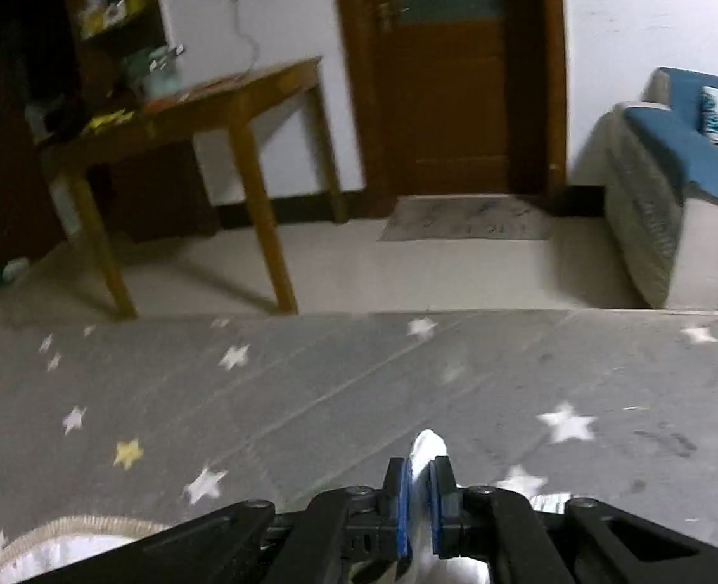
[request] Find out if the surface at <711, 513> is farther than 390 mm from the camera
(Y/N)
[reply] N
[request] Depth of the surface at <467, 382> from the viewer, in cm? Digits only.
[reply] 28.0
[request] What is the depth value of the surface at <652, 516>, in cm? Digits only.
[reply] 17.6
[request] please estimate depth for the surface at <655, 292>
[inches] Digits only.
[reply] 44.7
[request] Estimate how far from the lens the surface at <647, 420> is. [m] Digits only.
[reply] 0.225
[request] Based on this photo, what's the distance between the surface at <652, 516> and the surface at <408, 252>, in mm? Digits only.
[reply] 1645
